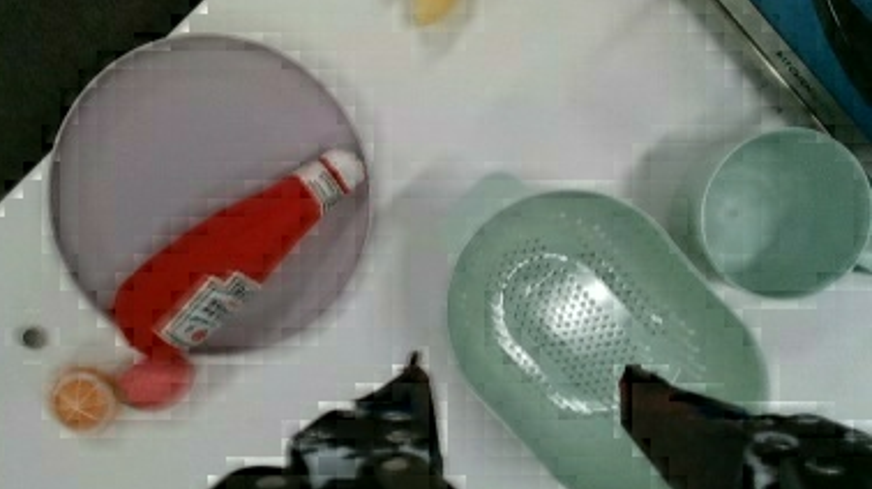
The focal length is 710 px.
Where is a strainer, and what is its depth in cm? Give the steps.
Location: (598, 342)
Edge pixels: (508, 424), (686, 260)
Size in the image = sqrt((686 - 508)^2 + (424 - 260)^2) = 242 px
True size: about 17.6 cm
Distance from the camera = focal length * true size / size in the image = 710 * 17.6 / 242 = 51.6 cm
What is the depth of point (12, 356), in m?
0.57
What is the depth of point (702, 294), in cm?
51.3
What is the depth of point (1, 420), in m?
0.57
